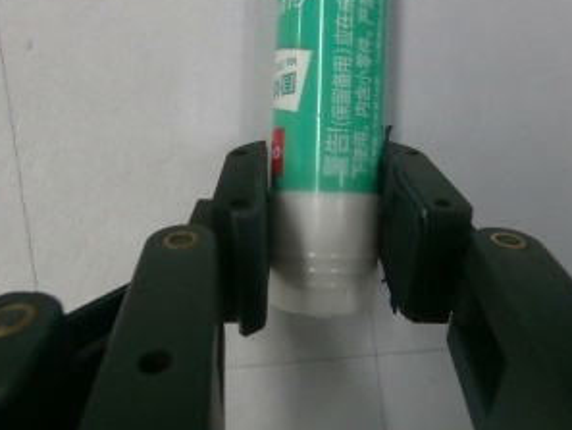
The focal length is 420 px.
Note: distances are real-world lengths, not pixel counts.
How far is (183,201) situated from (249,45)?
45 mm

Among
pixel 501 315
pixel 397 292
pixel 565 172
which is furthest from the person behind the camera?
pixel 565 172

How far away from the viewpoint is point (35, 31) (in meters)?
0.12

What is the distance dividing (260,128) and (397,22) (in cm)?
4.4

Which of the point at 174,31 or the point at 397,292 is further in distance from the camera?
the point at 174,31

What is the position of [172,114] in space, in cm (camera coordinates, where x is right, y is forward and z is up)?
(-3.1, 11.4, 2.7)

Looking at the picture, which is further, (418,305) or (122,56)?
(122,56)

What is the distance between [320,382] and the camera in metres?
0.11

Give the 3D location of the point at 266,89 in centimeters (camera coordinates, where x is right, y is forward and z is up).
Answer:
(-0.5, 11.1, 3.3)

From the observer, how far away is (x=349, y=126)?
86 mm

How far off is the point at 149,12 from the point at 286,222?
0.07 metres

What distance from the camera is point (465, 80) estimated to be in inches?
4.17

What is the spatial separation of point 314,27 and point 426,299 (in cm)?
5.9

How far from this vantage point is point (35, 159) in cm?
11.9

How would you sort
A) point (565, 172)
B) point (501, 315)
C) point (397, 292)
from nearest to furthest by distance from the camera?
1. point (501, 315)
2. point (397, 292)
3. point (565, 172)

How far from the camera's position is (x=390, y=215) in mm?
87

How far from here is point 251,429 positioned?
116mm

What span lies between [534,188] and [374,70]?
5.4cm

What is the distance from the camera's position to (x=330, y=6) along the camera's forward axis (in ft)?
0.28

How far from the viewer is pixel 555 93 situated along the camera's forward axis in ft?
0.34

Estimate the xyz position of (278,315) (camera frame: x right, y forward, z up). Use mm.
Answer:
(-2, 114, -27)

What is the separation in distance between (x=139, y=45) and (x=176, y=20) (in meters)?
0.01
